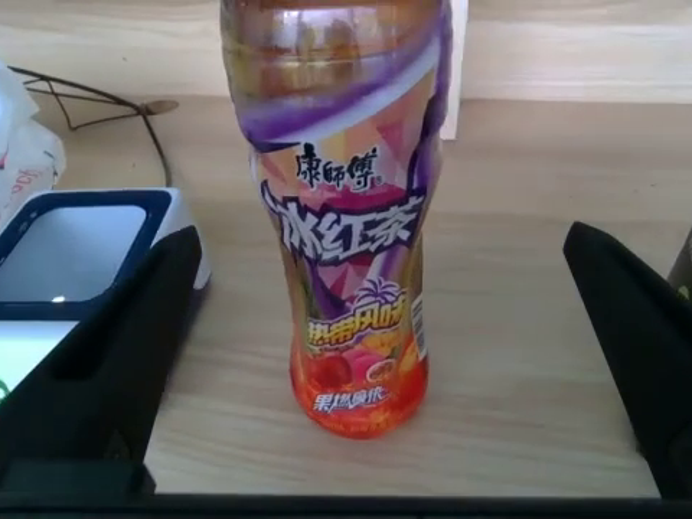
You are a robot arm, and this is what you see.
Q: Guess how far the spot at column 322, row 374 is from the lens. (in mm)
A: 185
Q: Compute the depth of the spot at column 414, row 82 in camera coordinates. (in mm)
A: 112
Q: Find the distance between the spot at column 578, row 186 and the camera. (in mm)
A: 348
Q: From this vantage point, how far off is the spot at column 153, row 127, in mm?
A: 492
